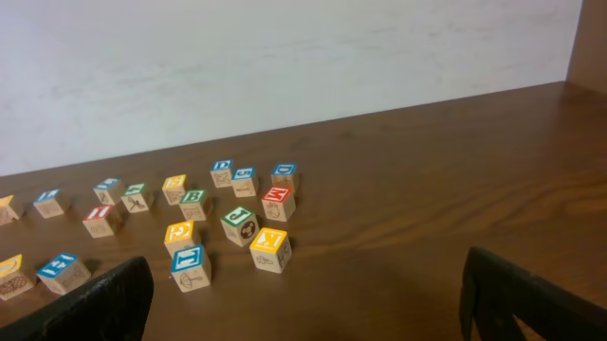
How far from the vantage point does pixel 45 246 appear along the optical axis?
1.332 feet

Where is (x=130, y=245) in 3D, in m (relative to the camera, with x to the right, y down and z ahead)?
(-0.212, 0.096, 0.381)

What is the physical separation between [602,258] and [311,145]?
0.385 m

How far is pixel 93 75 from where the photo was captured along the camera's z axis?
54.8 centimetres

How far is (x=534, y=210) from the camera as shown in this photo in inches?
12.91

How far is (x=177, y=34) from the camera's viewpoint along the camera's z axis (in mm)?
524

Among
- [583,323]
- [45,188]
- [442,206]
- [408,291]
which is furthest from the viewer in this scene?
[45,188]

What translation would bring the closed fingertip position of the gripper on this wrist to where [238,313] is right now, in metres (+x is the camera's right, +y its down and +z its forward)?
(-0.056, 0.096, 0.183)

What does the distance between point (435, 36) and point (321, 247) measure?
1.478 feet

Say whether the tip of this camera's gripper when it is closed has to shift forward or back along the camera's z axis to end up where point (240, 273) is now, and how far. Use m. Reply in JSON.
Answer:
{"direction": "forward", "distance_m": 0.223}

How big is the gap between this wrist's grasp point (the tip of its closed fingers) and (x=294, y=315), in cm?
19.6

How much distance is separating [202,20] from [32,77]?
32.6 cm

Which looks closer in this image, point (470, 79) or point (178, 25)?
point (178, 25)

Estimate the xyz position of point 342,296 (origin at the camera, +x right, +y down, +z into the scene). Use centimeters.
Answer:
(3.8, 11.5, 27.7)

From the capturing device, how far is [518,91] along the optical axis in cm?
60.2

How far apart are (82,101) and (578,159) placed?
0.794 m

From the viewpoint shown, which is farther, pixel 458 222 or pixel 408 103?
pixel 408 103

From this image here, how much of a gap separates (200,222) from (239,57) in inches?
12.17

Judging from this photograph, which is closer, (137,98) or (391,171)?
(391,171)

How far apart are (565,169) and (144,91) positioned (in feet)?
2.180

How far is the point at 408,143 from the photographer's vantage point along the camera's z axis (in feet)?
1.620

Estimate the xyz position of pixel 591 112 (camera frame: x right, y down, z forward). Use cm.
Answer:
(46.8, -9.1, 49.0)

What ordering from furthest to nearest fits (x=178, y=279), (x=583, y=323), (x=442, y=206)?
(x=442, y=206), (x=178, y=279), (x=583, y=323)

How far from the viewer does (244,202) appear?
42.3 cm

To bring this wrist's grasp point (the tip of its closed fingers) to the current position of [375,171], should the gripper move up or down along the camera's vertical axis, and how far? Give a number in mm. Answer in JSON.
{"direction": "up", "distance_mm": 31}

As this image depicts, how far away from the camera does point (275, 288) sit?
0.968 feet

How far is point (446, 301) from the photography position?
25.7 centimetres
